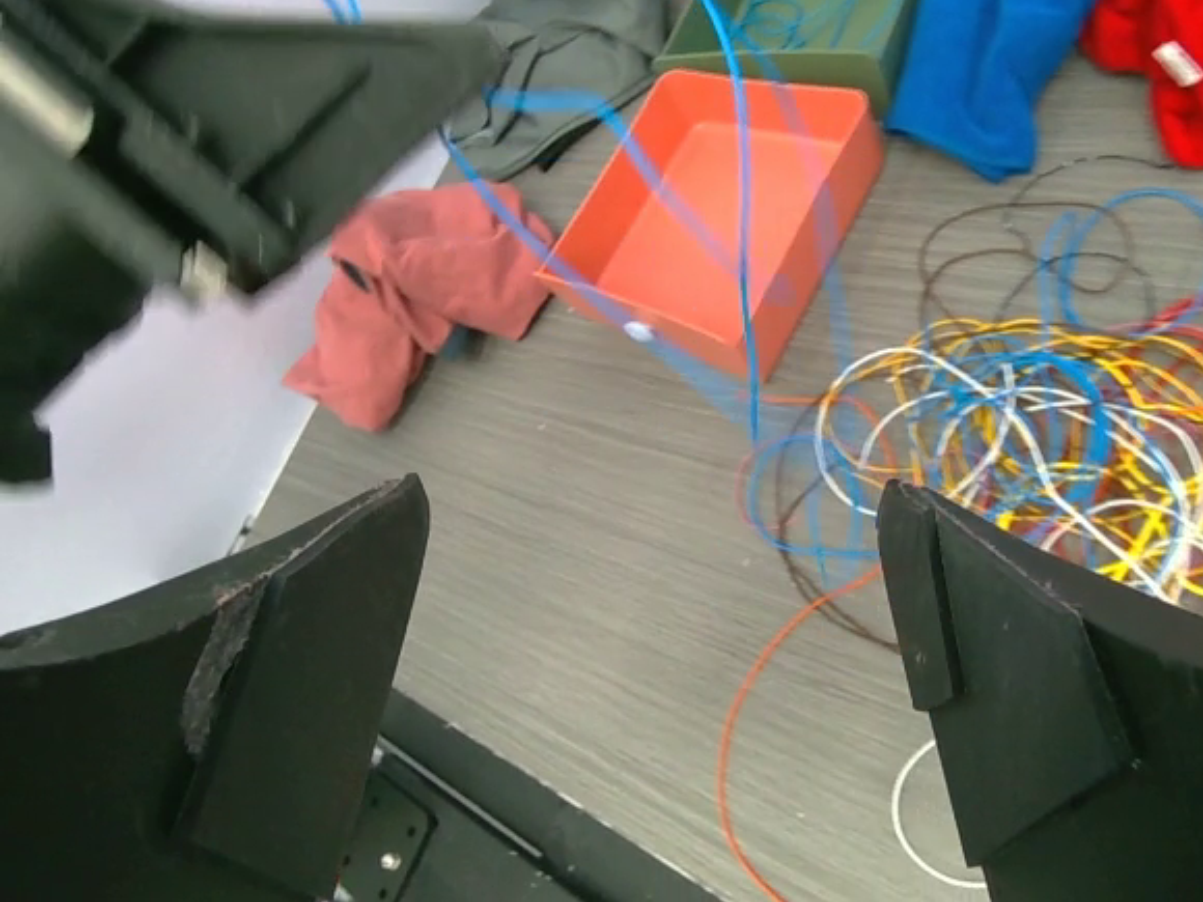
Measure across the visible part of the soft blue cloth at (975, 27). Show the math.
Actual size ≈ 10.1 cm
Edges: (920, 4), (1059, 63)
Size in pixels = √((1059 − 920)² + (63 − 4)²) = 151 px
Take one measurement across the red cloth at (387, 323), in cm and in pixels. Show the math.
Actual size ≈ 22.5 cm
Edges: (311, 397), (496, 218)
Size in pixels = √((496 − 311)² + (397 − 218)²) = 257 px
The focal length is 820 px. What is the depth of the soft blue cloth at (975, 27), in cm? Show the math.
Distance = focal length × actual size ÷ size in pixels = 820 × 10.1 ÷ 151 = 54.8 cm
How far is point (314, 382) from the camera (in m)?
0.719
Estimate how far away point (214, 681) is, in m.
0.081
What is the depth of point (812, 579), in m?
0.480
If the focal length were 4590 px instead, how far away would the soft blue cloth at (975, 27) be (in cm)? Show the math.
Distance = focal length × actual size ÷ size in pixels = 4590 × 10.1 ÷ 151 = 307.0 cm
